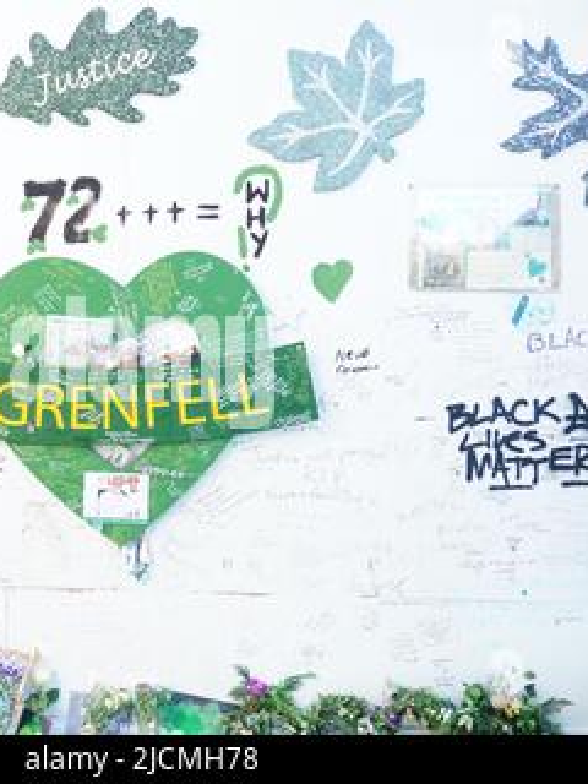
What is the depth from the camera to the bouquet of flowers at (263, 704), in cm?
442.6
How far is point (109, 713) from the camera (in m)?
4.46
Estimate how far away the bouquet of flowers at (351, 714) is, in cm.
435.2
